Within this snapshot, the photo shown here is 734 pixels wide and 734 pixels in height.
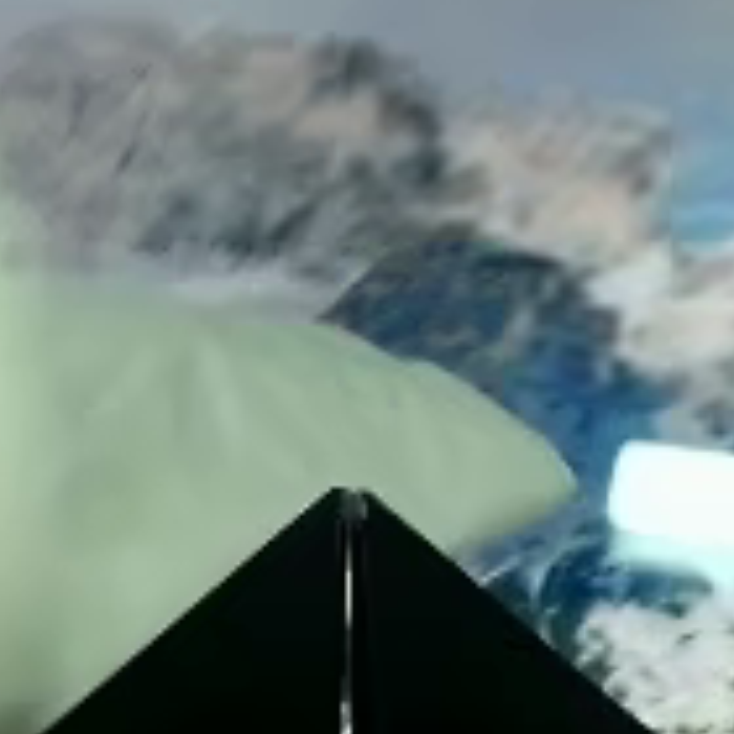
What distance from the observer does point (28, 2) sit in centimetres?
82.6

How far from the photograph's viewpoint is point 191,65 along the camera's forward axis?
761 millimetres

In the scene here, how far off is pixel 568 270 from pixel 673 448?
0.371ft

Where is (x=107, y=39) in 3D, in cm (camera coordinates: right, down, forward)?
(-17.0, -21.5, 79.0)

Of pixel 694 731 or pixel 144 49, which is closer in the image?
pixel 694 731

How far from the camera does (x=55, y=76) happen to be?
78.6cm

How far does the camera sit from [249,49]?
0.754 m

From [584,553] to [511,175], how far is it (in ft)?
0.723

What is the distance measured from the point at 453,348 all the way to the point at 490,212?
8.5 centimetres

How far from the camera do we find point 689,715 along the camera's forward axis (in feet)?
1.671

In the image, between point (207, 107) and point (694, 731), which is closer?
point (694, 731)

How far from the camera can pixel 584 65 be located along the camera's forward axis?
684 millimetres

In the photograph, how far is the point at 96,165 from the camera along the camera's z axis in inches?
29.08

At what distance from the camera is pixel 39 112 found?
77.3 centimetres

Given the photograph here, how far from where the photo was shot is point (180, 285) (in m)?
0.679

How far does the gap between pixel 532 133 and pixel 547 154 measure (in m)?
0.018

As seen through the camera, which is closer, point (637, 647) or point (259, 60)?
point (637, 647)

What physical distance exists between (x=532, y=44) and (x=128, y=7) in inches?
10.89

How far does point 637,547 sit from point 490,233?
0.191 metres

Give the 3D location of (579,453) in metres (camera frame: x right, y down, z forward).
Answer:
(0.101, 0.041, 0.575)

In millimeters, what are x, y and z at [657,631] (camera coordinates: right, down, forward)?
(128, 116, 528)
